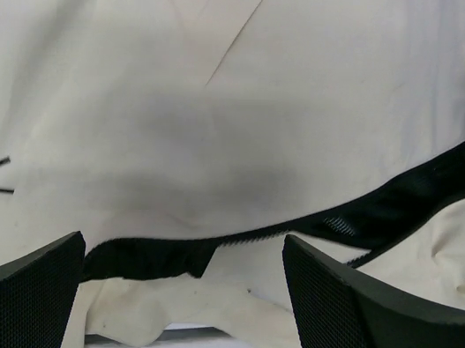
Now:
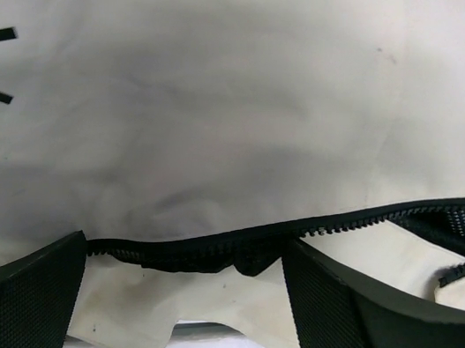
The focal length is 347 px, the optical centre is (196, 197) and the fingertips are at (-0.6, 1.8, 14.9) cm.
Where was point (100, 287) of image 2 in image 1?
[104, 299]
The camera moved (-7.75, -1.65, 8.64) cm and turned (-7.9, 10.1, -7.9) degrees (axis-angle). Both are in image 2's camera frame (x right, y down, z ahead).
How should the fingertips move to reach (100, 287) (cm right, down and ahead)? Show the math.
Match in image 1: (104, 299)
Lens distortion: small
With the camera's turn undone = (104, 299) rotated by (7.9, -10.1, 7.9) degrees = (28, 236)
Disparity in x = 28 - 100 = -72 px
Pixels from centre = 28 - 196 = -168 px
Depth = (focal length * move right - pixels from centre * move ahead) / disparity = (347 * (-7.75) - (-168) * 8.64) / (-72) = (-2689.25 - (-1451.52)) / (-72) = -1237.73 / (-72) = 17.2 cm
Right of the camera = (x - centre x) * depth / focal length = (100 - 196) * 17.2 / 347 = -4.8 cm
Down from the camera = (y - centre y) * depth / focal length = (287 - 197) * 17.2 / 347 = 4.5 cm
Offset = (right, down, depth) - fingertips = (-4.8, 4.5, 17.2) - (-0.6, 1.8, 14.9) = (-4.2, 2.7, 2.3) cm
Between the fingers? no
